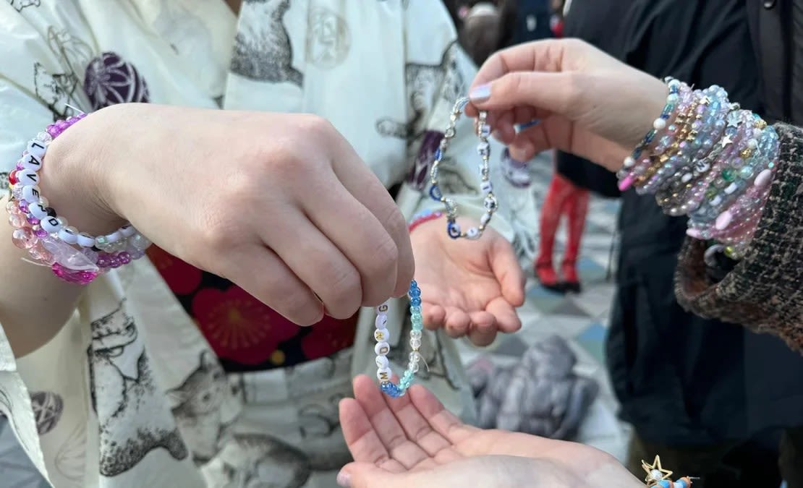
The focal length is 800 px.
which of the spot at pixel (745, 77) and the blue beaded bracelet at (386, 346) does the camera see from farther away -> The spot at pixel (745, 77)
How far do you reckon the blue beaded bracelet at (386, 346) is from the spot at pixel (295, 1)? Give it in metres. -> 0.158 m
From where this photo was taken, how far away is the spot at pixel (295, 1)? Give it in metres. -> 0.342 m
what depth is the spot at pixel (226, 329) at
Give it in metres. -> 0.345 m
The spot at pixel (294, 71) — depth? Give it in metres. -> 0.339 m
